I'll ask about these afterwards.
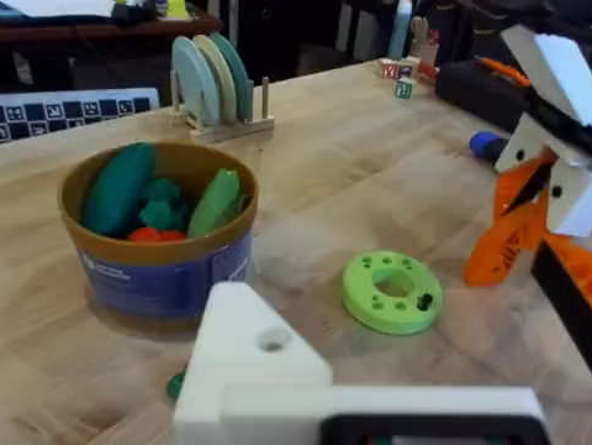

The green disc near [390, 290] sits 401 mm from the camera.
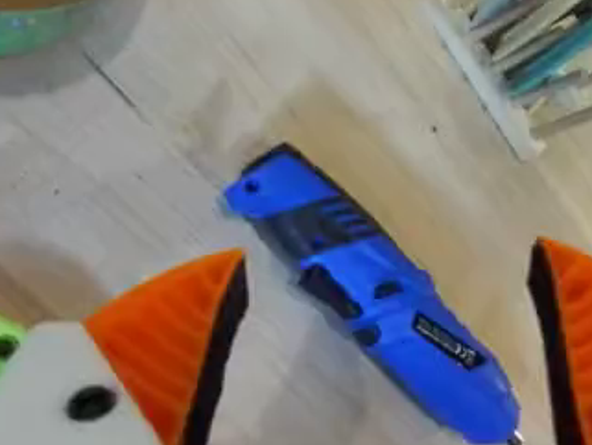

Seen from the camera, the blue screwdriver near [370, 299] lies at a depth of 323 mm.
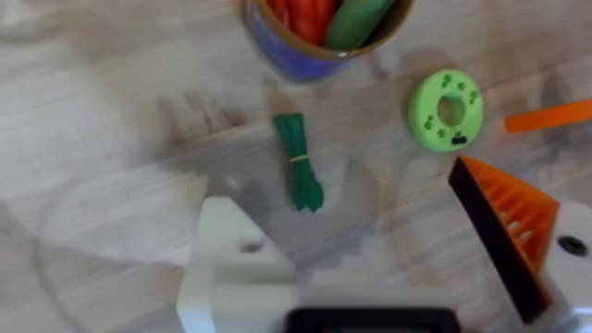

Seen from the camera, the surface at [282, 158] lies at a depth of 353 mm.
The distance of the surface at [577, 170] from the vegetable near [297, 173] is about 395 mm.
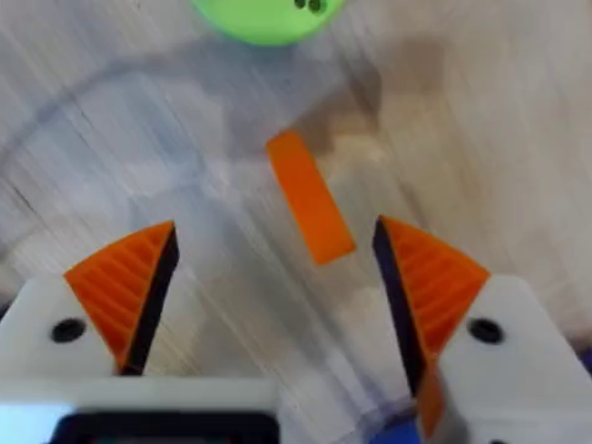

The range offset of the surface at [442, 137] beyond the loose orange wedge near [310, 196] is 79 mm.
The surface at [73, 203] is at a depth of 261 mm.
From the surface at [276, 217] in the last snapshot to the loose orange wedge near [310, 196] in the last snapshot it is 86 mm.
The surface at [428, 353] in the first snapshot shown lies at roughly 352 mm from the camera.
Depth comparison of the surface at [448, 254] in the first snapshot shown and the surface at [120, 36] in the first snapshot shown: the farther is the surface at [120, 36] in the first snapshot shown.
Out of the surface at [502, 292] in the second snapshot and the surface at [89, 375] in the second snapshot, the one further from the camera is the surface at [502, 292] in the second snapshot.
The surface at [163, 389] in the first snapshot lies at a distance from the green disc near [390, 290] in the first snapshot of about 203 mm.
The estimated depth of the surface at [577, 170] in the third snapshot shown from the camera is 457 mm.
